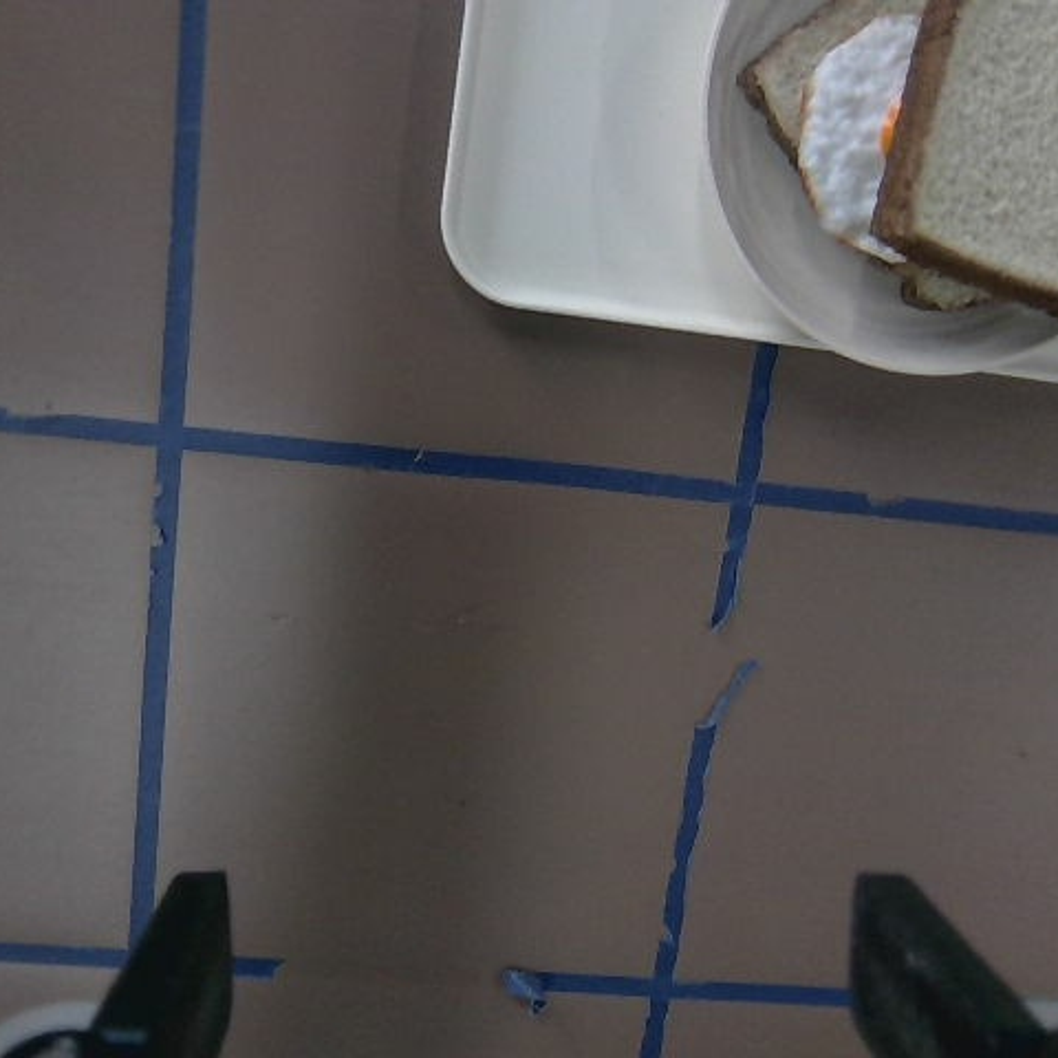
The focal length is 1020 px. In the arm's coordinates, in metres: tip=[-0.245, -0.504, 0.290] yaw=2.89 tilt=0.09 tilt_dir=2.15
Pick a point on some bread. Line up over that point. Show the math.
Bread: at (1008, 188)
Spot straight below the gripper: (437, 552)
Error right in the picture ≈ 0.206 m
Error up in the picture ≈ 0.144 m
Picture right, in the arm's axes = (cos(yaw), sin(yaw)) = (cos(2.89), sin(2.89)) = (-0.969, 0.249)
Picture up, in the arm's axes = (-sin(yaw), cos(yaw)) = (-0.249, -0.969)
Move = error right · picture right + error up · picture up = 0.206 · (-0.969, 0.249) + 0.144 · (-0.249, -0.969) = (-0.235, -0.088) m
New position = tip + move = (-0.245, -0.504) + (-0.235, -0.088) = (-0.480, -0.592) m
Length of the move = √((-0.235)² + (-0.088)²) = 0.251 m
Lined up already (within 0.02 m)? 0.251 ≥ 0.02, so no
